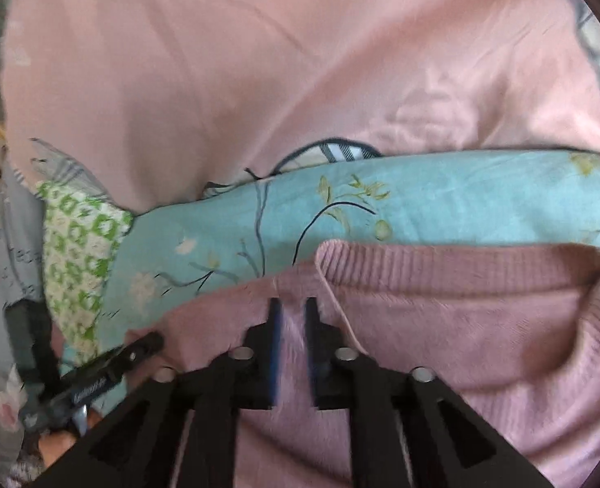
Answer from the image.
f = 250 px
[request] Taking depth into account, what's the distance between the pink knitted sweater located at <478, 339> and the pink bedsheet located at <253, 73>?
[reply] About 184 mm.
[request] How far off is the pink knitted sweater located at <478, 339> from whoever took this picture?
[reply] About 83 mm.
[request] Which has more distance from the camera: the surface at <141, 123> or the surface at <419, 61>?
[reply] The surface at <141, 123>.
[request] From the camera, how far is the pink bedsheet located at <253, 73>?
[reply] About 125 mm.
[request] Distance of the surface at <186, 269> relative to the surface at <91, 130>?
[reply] About 180 mm.
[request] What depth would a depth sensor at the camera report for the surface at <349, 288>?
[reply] About 124 mm.
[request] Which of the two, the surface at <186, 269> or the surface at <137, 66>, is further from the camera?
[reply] The surface at <186, 269>.
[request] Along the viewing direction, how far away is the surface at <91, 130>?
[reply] About 168 mm.
